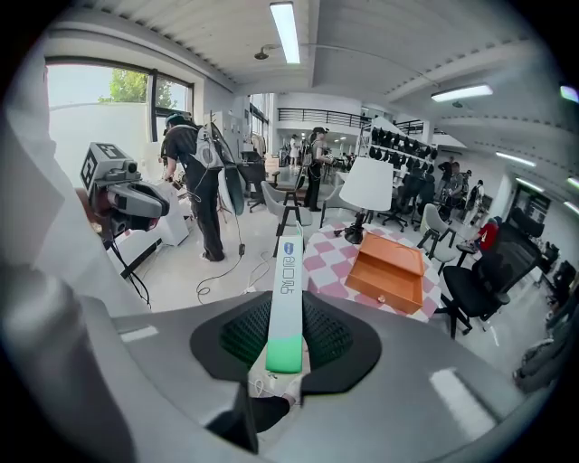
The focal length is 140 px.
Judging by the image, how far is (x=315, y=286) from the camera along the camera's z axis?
416 millimetres

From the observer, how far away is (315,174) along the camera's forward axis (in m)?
2.44

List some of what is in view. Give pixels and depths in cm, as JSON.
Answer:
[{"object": "package", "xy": [287, 272], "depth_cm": 10.5}, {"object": "container", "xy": [390, 272], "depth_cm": 41.8}]

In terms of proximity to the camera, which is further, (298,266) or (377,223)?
(377,223)

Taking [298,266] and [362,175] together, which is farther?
[362,175]

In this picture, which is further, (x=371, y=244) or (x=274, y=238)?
(x=274, y=238)

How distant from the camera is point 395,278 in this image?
1.321 feet

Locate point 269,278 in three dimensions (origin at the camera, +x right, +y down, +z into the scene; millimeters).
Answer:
(-201, 491, 1269)

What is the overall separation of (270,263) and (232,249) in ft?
1.81

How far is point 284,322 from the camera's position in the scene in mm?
94

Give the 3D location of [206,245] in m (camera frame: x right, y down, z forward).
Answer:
(-0.861, 0.187, 1.280)

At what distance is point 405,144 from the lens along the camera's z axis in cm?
225.3

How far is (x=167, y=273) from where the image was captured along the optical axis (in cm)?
117.0

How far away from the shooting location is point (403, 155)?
239.1 cm

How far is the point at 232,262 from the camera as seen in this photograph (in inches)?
55.58

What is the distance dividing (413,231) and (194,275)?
140.44 inches

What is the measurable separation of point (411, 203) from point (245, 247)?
2.95 meters

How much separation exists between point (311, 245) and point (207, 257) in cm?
132.0
